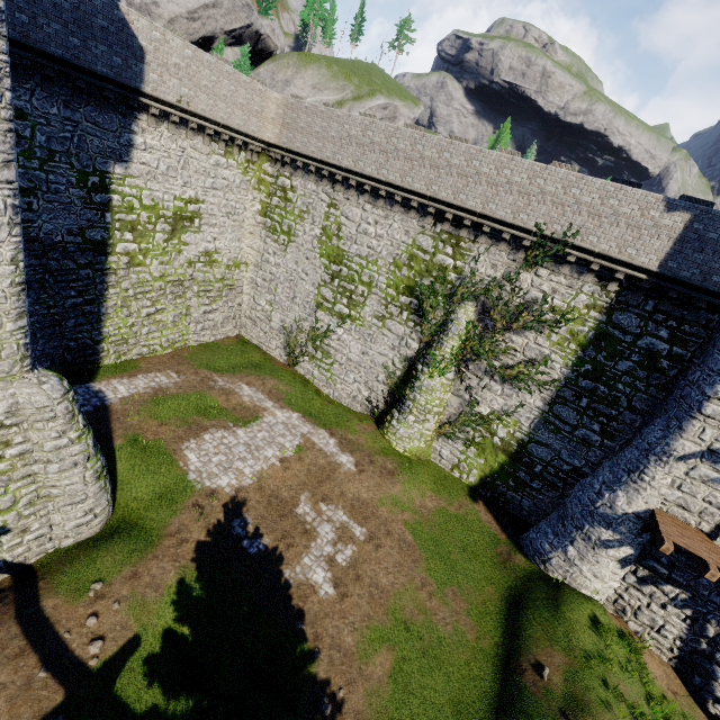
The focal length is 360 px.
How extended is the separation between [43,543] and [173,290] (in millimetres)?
14363

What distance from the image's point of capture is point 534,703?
38.7 feet

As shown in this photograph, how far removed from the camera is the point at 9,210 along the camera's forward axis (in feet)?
27.1

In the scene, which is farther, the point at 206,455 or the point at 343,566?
the point at 206,455

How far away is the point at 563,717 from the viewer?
11430 mm

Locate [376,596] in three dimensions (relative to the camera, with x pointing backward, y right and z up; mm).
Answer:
(-13977, 633, -9194)

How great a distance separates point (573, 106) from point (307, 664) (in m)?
102

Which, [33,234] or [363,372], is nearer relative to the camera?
[33,234]

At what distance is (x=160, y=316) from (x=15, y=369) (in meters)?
12.2

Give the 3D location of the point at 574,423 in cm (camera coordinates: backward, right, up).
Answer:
(-1759, 1047, -311)

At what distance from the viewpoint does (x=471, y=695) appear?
1206 cm

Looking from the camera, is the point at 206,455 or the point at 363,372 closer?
the point at 206,455

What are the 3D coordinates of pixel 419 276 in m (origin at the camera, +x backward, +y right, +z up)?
(-19.84, 3.26, 4.62)

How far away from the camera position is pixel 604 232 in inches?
590

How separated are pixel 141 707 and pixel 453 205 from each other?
21.2 metres

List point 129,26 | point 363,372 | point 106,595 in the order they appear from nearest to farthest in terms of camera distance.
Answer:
point 106,595 < point 129,26 < point 363,372

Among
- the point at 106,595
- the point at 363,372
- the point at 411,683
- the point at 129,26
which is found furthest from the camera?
the point at 363,372

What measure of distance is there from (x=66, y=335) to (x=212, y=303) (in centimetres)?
845

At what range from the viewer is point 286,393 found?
22594 millimetres

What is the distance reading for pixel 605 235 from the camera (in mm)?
14984

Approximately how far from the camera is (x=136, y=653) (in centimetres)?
1009

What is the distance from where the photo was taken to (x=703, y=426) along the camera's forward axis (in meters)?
12.8

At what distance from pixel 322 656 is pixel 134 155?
22.1 metres
